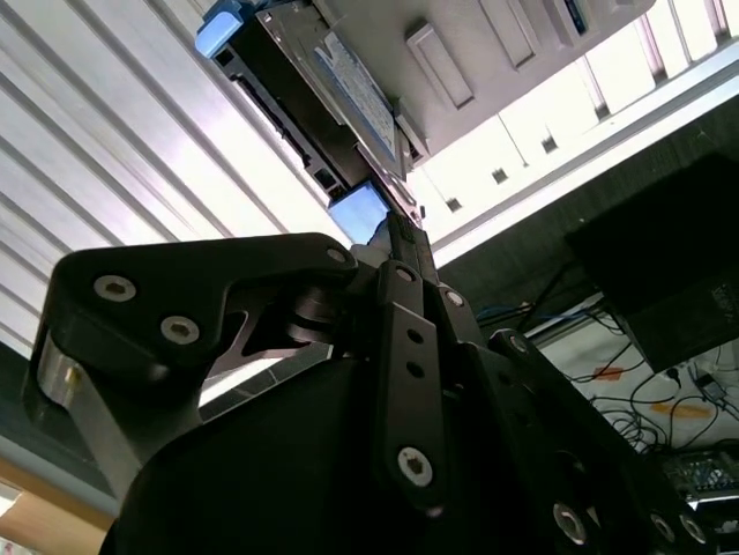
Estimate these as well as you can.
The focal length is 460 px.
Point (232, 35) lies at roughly 15.0 cm from the camera.
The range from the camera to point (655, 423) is 153.7 cm.
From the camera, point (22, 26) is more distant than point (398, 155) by 5.7 cm.
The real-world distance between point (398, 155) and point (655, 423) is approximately 171.8 cm.
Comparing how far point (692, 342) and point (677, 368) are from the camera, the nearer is point (692, 342).
